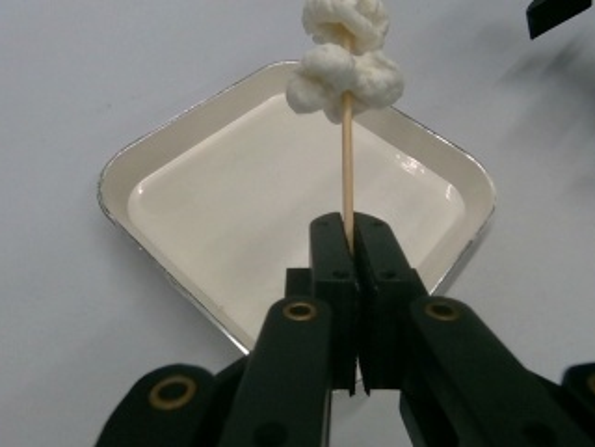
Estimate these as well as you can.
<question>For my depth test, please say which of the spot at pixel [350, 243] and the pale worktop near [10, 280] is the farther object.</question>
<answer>the pale worktop near [10, 280]</answer>
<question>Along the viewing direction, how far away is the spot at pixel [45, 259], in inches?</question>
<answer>6.9 in</answer>
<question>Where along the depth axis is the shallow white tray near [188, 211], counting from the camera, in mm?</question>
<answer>194 mm</answer>
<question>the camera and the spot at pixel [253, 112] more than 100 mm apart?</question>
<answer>yes</answer>
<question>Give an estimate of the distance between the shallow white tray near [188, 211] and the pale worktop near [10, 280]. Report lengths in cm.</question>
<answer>7.9 cm</answer>
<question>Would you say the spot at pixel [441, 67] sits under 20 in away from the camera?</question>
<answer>yes</answer>
